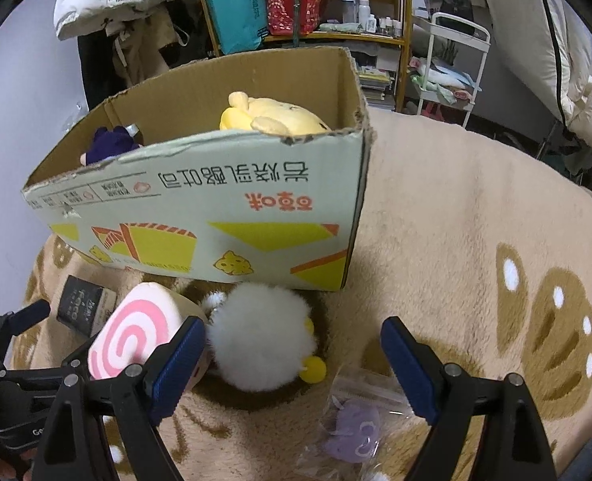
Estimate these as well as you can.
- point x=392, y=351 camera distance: 9.2 cm.
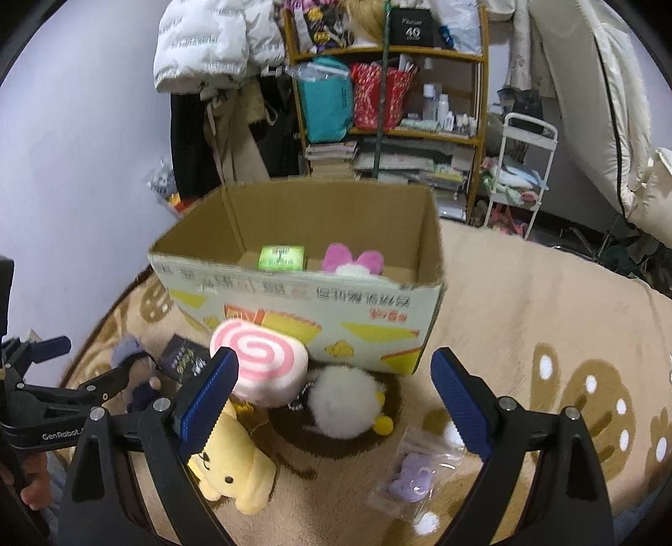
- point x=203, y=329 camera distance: 25.6 cm.
